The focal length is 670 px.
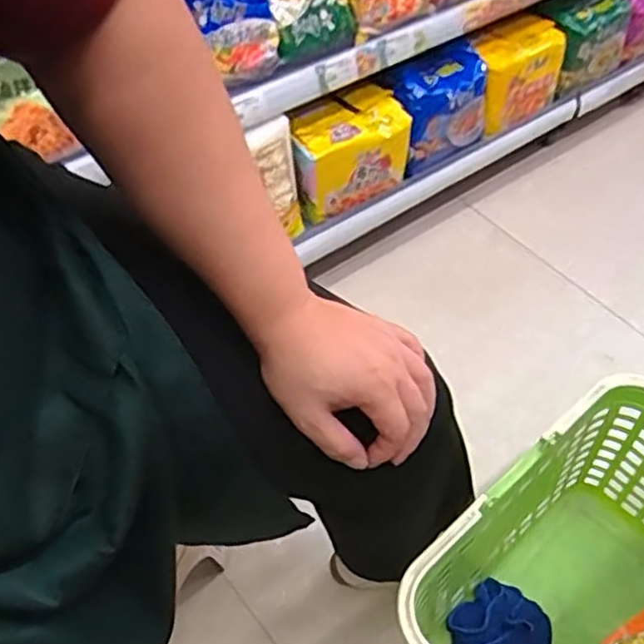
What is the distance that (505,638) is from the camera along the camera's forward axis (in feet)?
2.514

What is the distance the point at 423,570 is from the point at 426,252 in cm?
85.7

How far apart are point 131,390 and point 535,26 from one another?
1.128m

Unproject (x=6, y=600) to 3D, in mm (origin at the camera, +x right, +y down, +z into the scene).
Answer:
(-181, 161, 389)

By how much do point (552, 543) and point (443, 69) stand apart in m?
0.782

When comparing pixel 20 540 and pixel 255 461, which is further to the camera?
pixel 255 461

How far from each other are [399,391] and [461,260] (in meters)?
0.965

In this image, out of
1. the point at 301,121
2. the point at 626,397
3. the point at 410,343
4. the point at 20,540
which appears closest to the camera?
the point at 20,540

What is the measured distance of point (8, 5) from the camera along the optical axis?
11.98 inches

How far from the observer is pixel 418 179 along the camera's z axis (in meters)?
1.204

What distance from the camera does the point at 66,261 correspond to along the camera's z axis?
1.385 feet

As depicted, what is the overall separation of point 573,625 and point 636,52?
1.153 m

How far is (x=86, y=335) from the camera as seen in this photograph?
0.425m

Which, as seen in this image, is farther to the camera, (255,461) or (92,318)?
(255,461)

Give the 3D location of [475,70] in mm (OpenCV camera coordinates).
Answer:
(267, -427, 1179)

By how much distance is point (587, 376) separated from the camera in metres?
1.108

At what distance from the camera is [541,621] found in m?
0.785

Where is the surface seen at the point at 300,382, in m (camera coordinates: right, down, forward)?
(-0.012, 0.038, 0.417)

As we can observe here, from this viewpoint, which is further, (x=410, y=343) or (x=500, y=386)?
(x=500, y=386)

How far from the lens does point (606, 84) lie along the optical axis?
1.397 meters

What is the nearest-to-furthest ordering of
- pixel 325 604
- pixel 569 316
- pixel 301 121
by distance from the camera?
pixel 325 604 → pixel 301 121 → pixel 569 316

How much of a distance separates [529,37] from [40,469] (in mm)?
1164

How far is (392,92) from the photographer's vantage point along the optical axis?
1.131 m
